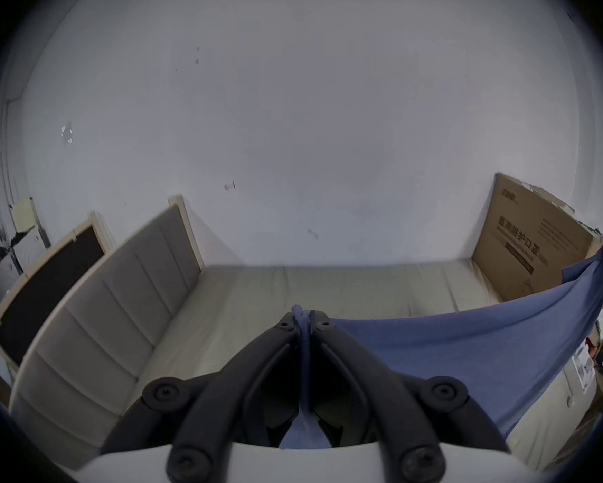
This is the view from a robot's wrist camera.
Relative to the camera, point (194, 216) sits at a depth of 83.6 cm.
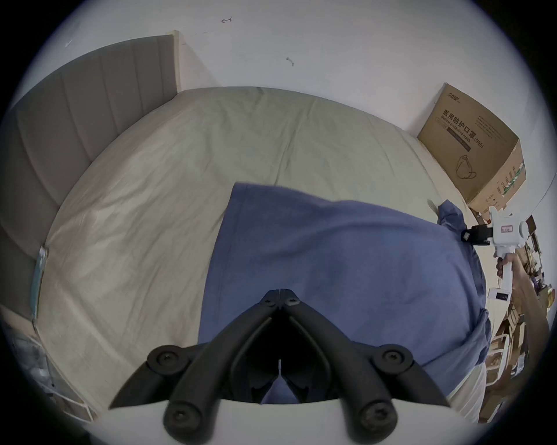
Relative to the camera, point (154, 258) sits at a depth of 16.2 cm.
